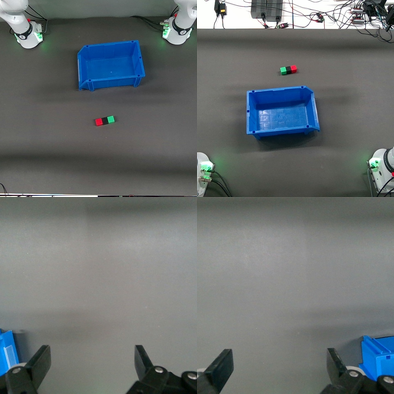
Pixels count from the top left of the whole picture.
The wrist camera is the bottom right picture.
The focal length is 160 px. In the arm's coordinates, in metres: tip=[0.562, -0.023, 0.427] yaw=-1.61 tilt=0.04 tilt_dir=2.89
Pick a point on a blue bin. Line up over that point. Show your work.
Blue bin: at (393, 357)
Going straight down, the gripper lands at: (288, 300)
Gap right in the image ≈ 0.304 m
Gap up in the image ≈ -0.152 m
Image right, in the arm's axes = (cos(yaw), sin(yaw)) = (cos(-1.61), sin(-1.61)) = (-0.039, -0.999)
Image up, in the arm's axes = (-sin(yaw), cos(yaw)) = (0.999, -0.039)
Move = gap right × image right + gap up × image up = 0.304 × (-0.039, -0.999) + (-0.152) × (0.999, -0.039) = (-0.164, -0.298) m
Goal = tip + move = (0.562, -0.023) + (-0.164, -0.298) = (0.398, -0.321) m
Length of the move = √((-0.164)² + (-0.298)²) = 0.340 m
Already lined up (within 0.02 m)? 0.340 ≥ 0.02, so no
